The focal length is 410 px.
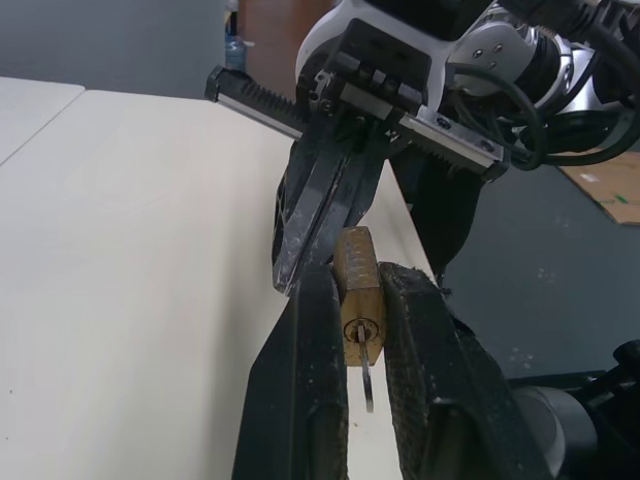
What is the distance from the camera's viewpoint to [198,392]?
224 millimetres

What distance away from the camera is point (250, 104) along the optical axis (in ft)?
0.508

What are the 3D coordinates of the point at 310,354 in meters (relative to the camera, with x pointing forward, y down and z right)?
(0.067, 0.019, -0.002)

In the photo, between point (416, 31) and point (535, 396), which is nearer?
point (416, 31)

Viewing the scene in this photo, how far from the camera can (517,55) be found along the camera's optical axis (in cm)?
25.0

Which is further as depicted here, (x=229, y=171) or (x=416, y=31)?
(x=229, y=171)

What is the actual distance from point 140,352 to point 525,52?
0.299 meters

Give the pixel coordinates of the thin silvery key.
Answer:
(365,381)

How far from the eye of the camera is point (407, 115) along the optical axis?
0.145 meters

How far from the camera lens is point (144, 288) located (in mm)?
274

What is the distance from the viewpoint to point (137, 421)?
0.680 ft

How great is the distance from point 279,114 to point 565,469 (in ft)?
1.164

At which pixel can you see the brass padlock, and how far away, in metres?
[358, 290], 0.088 metres

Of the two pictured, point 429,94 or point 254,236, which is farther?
point 254,236

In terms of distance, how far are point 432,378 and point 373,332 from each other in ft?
0.095

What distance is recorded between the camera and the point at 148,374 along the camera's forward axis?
0.748 feet

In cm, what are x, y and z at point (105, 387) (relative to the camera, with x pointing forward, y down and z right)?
(21.9, 8.1, -11.7)

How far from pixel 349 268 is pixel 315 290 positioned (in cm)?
1.5

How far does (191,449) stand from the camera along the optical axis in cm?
20.1
